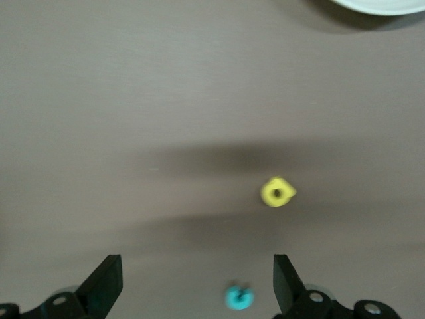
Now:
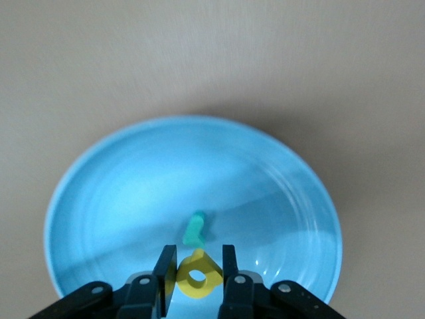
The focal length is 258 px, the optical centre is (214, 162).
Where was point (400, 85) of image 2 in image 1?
[22, 153]
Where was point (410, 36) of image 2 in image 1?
[26, 125]
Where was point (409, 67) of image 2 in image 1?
[27, 143]
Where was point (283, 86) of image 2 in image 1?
out of view
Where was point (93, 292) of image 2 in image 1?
on the gripper
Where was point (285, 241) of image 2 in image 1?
out of view
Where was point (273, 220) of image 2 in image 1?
out of view
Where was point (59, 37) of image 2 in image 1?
out of view
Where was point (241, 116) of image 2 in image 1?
out of view
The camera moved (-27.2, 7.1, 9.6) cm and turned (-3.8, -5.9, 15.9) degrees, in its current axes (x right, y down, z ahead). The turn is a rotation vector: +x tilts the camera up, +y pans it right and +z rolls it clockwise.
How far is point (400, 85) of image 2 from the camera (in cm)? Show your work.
In image 1: (22, 153)
Lens distortion: small
Corrected for the turn = (22, 153) rotated by (3.8, 5.9, -15.9) degrees = (63, 183)
Disparity in x = 63 - 400 = -337 px
Pixels from centre = 63 - 214 = -151 px
Depth = (focal length * move right - pixels from centre * move ahead) / disparity = (258 * (-27.2) - (-151) * 9.6) / (-337) = (-7017.6 - (-1449.6)) / (-337) = -5568 / (-337) = 16.5 cm
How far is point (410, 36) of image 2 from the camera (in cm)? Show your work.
In image 1: (26, 125)
Lens distortion: small
Corrected for the turn = (26, 125) rotated by (3.8, 5.9, -15.9) degrees = (58, 157)
Disparity in x = 58 - 410 = -352 px
Pixels from centre = 58 - 214 = -156 px
Depth = (focal length * move right - pixels from centre * move ahead) / disparity = (258 * (-27.2) - (-156) * 9.6) / (-352) = (-7017.6 - (-1497.6)) / (-352) = -5520 / (-352) = 15.7 cm
